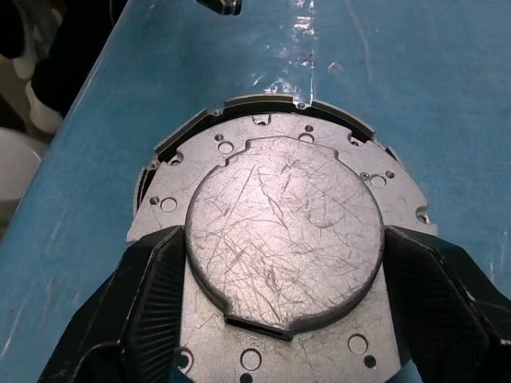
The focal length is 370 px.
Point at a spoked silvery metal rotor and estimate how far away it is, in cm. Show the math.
Position in the image: (284, 191)
Edges: (135, 214), (383, 280)
Size in pixels = √((383 - 135)² + (280 - 214)²) = 257 px
Actual size ≈ 7.1 cm
Distance = focal length · actual size / size in pixels = 370 · 7.1 / 257 = 10.2 cm
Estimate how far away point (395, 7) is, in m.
0.25
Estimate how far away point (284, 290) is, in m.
0.09
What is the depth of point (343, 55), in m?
0.22
